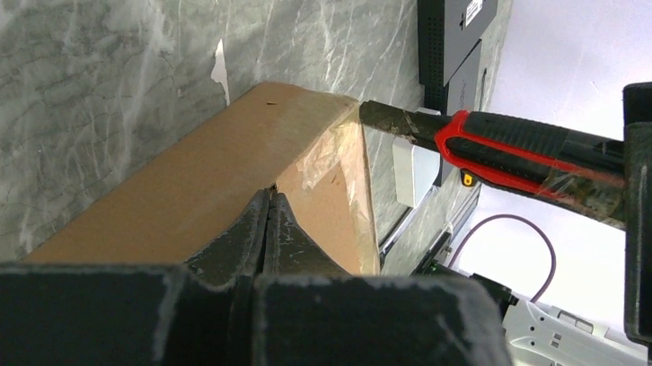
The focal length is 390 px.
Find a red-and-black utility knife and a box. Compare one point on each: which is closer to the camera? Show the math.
Red-and-black utility knife: pixel (550, 163), depth ≈ 14.9 cm
Box: pixel (281, 141), depth ≈ 17.5 cm
Depths: 14.9 < 17.5
Closer to the camera: red-and-black utility knife
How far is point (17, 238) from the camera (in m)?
0.15
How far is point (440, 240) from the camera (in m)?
0.69
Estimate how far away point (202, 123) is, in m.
0.20
